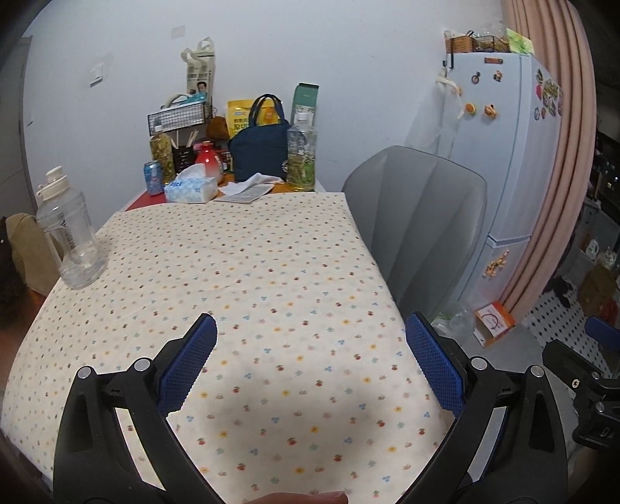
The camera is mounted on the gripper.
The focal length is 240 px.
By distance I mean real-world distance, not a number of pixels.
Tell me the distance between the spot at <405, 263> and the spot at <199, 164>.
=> About 67.3cm
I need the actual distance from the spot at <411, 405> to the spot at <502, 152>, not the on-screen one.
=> About 102.9cm
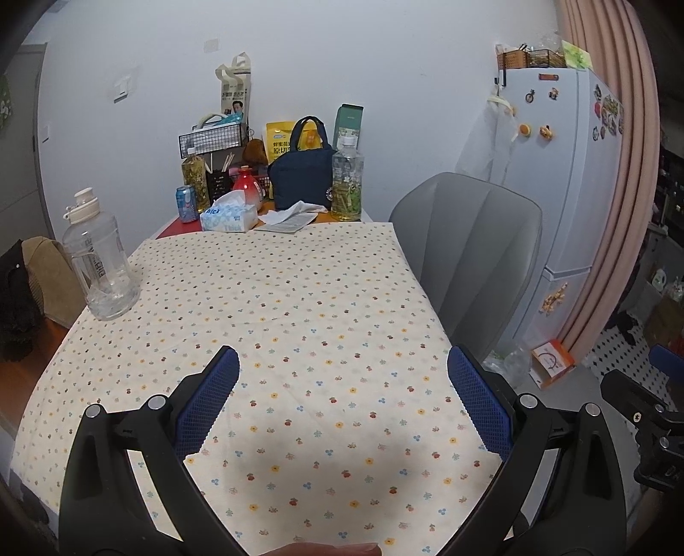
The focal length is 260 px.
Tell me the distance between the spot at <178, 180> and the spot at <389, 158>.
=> About 95.0cm
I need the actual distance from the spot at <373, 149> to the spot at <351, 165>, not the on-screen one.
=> About 47.1cm
